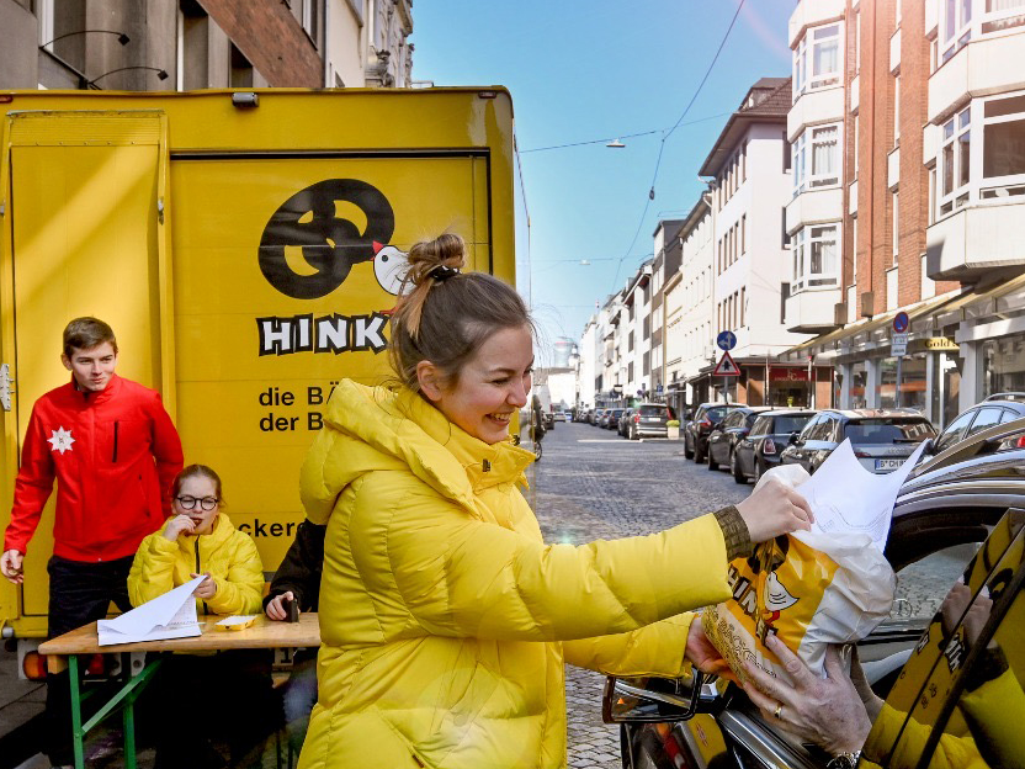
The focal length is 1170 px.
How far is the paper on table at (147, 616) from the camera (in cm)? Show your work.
Edge pixels: (96, 621), (196, 612)
Physical size ≈ 34.1 cm
Size in pixels = √((196 − 96)² + (621 − 612)²) = 100 px
Depth = focal length × physical size / size in pixels = 1170 × 34.1 / 100 = 399.0 cm
